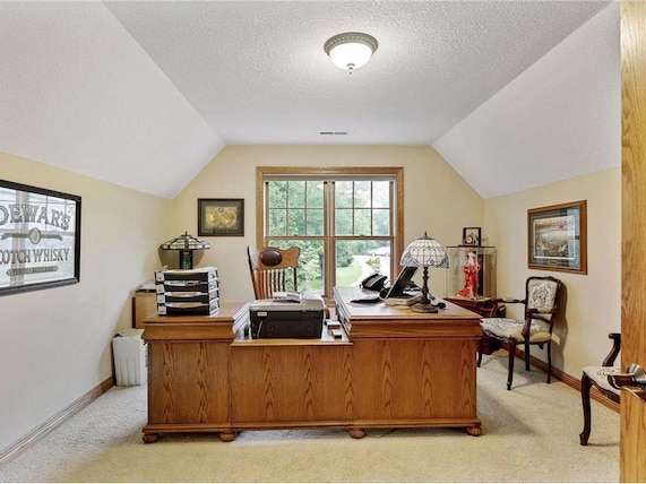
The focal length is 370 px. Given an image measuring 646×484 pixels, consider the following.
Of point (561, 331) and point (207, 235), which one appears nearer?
point (561, 331)

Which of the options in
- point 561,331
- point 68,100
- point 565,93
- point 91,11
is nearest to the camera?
point 91,11

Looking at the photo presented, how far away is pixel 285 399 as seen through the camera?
92.8 inches

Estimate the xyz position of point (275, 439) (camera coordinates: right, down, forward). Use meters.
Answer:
(-0.31, 1.27, 2.37)

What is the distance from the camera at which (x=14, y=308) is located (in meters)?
2.17

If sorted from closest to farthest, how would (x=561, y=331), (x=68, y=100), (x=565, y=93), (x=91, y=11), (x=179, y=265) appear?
(x=91, y=11) → (x=68, y=100) → (x=565, y=93) → (x=561, y=331) → (x=179, y=265)

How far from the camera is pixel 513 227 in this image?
168 inches

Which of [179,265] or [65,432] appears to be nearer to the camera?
[65,432]

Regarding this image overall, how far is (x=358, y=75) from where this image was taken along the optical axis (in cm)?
277

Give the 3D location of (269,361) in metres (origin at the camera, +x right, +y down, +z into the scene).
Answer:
(-0.34, 0.76, 2.35)

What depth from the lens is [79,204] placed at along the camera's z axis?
2808mm

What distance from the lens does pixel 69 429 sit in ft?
8.27

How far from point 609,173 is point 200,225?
13.8 ft

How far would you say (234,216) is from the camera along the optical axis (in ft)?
15.5

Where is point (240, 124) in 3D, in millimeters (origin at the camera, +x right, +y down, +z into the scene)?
(-875, -1236, 3896)

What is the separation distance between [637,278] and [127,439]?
2796 millimetres

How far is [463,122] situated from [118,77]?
10.4 feet

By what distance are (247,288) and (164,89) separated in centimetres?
260

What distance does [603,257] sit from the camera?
2989 mm

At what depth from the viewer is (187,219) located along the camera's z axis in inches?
186

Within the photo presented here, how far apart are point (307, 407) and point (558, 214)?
288 centimetres

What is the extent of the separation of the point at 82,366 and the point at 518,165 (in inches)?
171

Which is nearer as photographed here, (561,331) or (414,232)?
(561,331)
